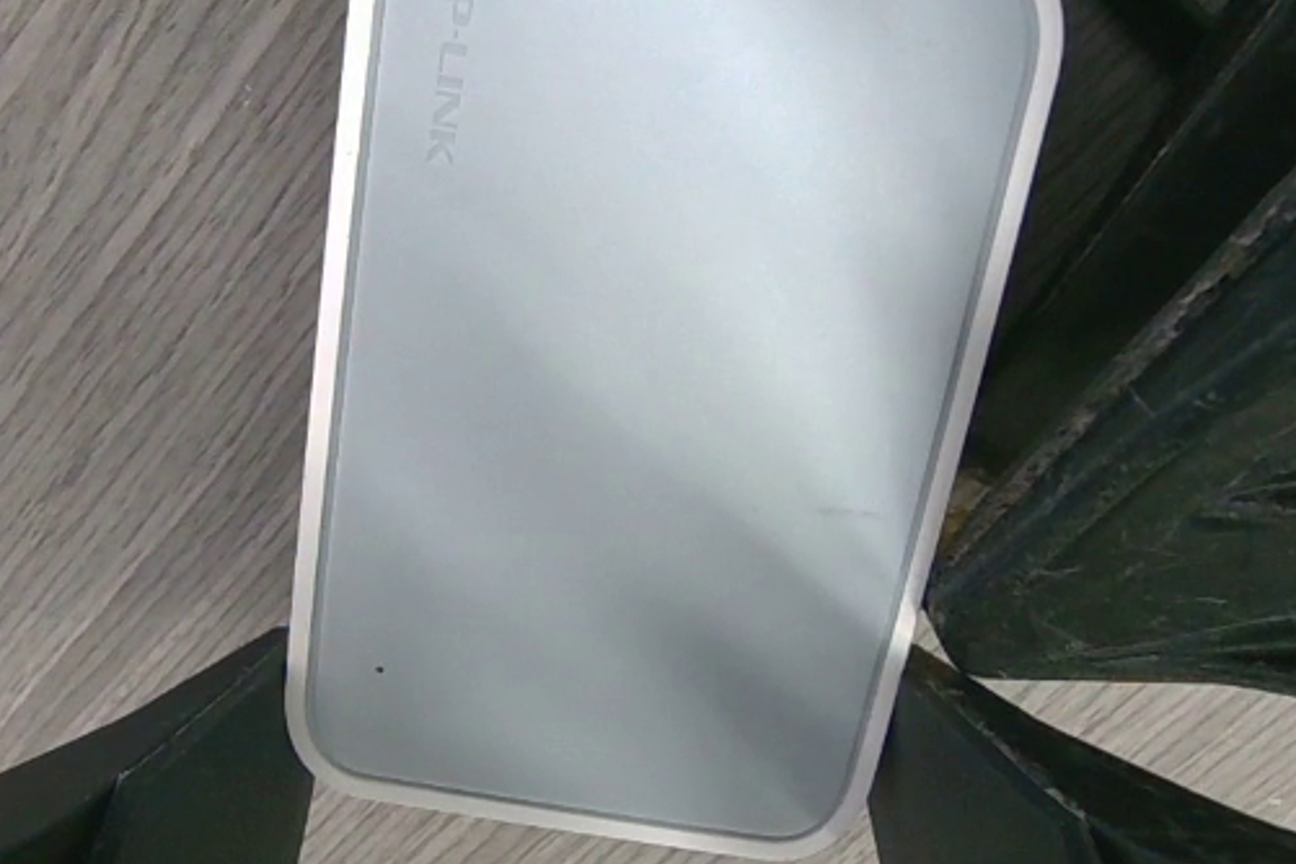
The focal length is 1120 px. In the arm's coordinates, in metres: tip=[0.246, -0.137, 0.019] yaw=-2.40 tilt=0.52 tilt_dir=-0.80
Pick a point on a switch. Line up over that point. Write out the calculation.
Switch: at (660, 360)
Where the gripper would land: (581, 654)
Error right in the image ≈ 0.009 m
Error up in the image ≈ 0.044 m
Image right, in the arm's axes = (cos(yaw), sin(yaw)) = (cos(-2.40), sin(-2.40)) = (-0.737, -0.675)
Image up, in the arm's axes = (-sin(yaw), cos(yaw)) = (0.675, -0.737)
Move = error right · image right + error up · image up = 0.009 · (-0.737, -0.675) + 0.044 · (0.675, -0.737) = (0.023, -0.039) m
Target = tip + move = (0.246, -0.137) + (0.023, -0.039) = (0.269, -0.176) m
Length of the move = √(0.023² + (-0.039)²) = 0.045 m
Lined up before the move (within 0.02 m)? 0.045 ≥ 0.02, so no
